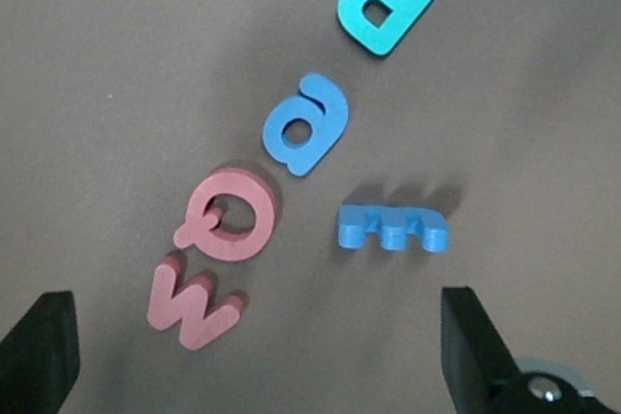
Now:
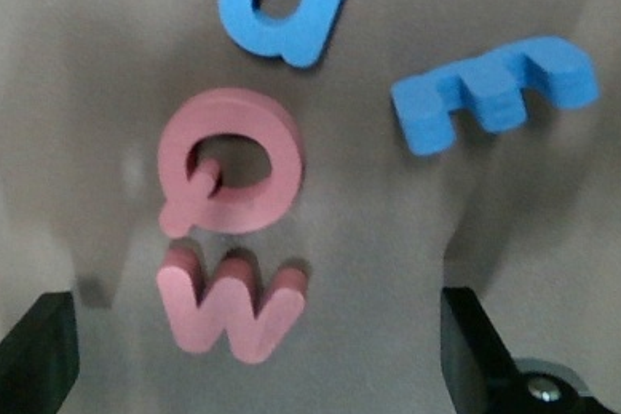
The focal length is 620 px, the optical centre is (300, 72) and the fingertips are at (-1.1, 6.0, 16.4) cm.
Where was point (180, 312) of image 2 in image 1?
[159, 297]
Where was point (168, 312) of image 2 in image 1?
[152, 294]
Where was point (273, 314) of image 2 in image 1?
[216, 320]
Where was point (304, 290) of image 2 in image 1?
[241, 311]
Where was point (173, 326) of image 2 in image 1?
[150, 305]
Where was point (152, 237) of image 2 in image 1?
[161, 243]
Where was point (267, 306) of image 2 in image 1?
[214, 313]
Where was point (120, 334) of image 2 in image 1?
[123, 305]
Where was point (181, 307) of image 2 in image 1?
[161, 294]
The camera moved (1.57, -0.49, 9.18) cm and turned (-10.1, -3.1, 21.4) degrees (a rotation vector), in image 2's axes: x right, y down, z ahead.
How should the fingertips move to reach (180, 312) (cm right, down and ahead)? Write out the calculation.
Same point in image 1: (159, 297)
Lens distortion: small
Without the rotation = (159, 297) rotated by (10.1, 3.1, -21.4) degrees = (266, 208)
Shift in y = 208 - 312 = -104 px
Pixels from centre = 208 - 72 = 136 px
Depth = (focal length * move down - pixels from centre * move ahead) / shift = (620 * (-0.49) - 136 * 9.18) / (-104) = (-303.8 - 1248.48) / (-104) = -1552.28 / (-104) = 14.9 cm
Right of the camera = (x - centre x) * depth / focal length = (180 - 300) * 14.9 / 620 = -2.9 cm
Down from the camera = (y - centre y) * depth / focal length = (312 - 72) * 14.9 / 620 = 5.8 cm
From the fingertips = (right, down, depth) - fingertips = (-2.9, 5.8, 14.9) - (-1.1, 6.0, 16.4) = (-1.8, -0.2, -1.5) cm
Would the fingertips close on that exact spot? yes
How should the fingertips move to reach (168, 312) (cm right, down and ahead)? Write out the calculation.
Same point in image 1: (152, 294)
Lens distortion: small
Without the rotation = (152, 294) rotated by (10.1, 3.1, -21.4) degrees = (259, 208)
Shift in y = 208 - 312 = -104 px
Pixels from centre = 208 - 72 = 136 px
Depth = (focal length * move down - pixels from centre * move ahead) / shift = (620 * (-0.49) - 136 * 9.18) / (-104) = (-303.8 - 1248.48) / (-104) = -1552.28 / (-104) = 14.9 cm
Right of the camera = (x - centre x) * depth / focal length = (168 - 300) * 14.9 / 620 = -3.2 cm
Down from the camera = (y - centre y) * depth / focal length = (312 - 72) * 14.9 / 620 = 5.8 cm
From the fingertips = (right, down, depth) - fingertips = (-3.2, 5.8, 14.9) - (-1.1, 6.0, 16.4) = (-2.1, -0.2, -1.5) cm
Would the fingertips close on that exact spot? maybe
